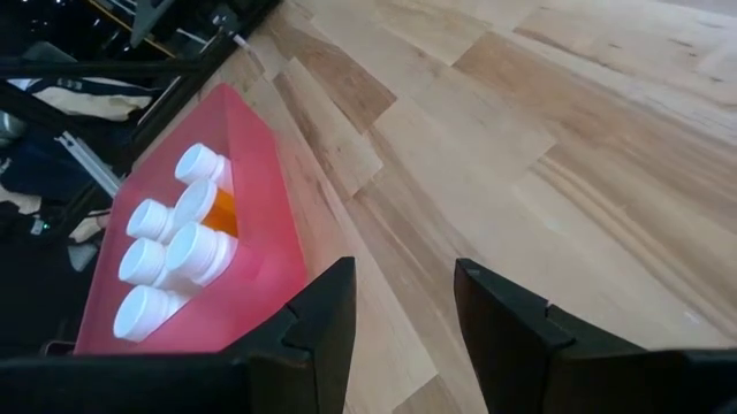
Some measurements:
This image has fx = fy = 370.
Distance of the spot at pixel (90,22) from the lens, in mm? 2862mm
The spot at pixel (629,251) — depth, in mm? 163mm
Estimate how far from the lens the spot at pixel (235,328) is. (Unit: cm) 24.4cm
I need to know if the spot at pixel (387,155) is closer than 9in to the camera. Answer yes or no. no
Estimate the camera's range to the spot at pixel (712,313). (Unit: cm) 13.8cm
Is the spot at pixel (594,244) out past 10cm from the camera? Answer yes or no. yes
